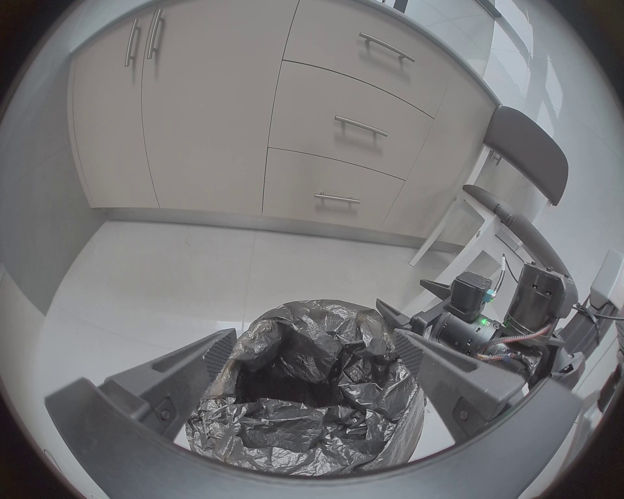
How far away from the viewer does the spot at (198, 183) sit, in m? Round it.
About 0.43 m.
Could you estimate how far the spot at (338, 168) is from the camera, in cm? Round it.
Maybe 46 cm.
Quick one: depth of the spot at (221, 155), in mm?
The camera is 389 mm from the spot at (221, 155).
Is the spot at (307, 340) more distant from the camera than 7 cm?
Yes
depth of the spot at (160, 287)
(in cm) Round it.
I'd say 38 cm.
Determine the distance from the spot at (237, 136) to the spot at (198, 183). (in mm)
Approximately 189 mm.
